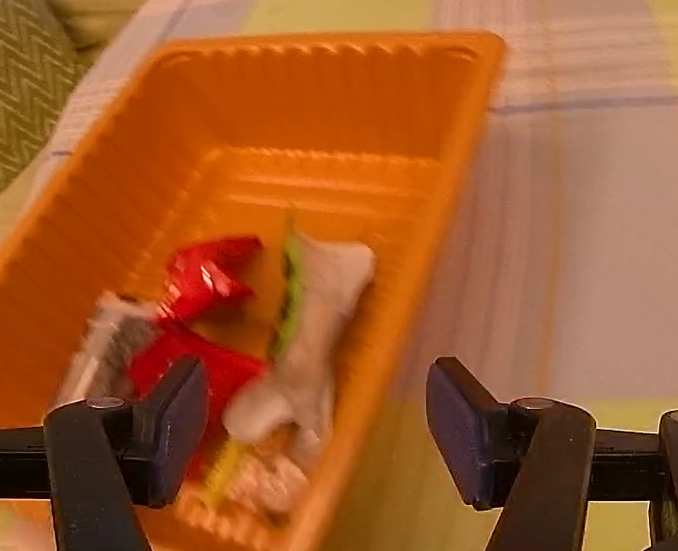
Which one is farther, camera-wise: the white wrapper at pixel <320, 316> or the spot at pixel <583, 58>?
spot at pixel <583, 58>
How far into the scene is the spot at pixel <558, 393>, counting from the camera, in cm? Round it. Digits only.
27
Is the spot at pixel <626, 321> nearer the camera than the spot at pixel <158, 216>, or is it the reverse?
spot at pixel <626, 321>
How far is the spot at pixel <564, 396> from where the picture was taken, in cm? Round it. Digits only.
27
Tell me how far into the scene the spot at pixel <323, 352> sits, measured from the camera. I need it in cm. Round it. Digits only.
29
Quick one: depth of the spot at pixel <395, 474>, in cm? Round it. Digits only.
27
If I drew a straight line from the spot at pixel <323, 352> to the spot at pixel <583, 58>, how long would it be, in cm? Round it. Digits only.
23
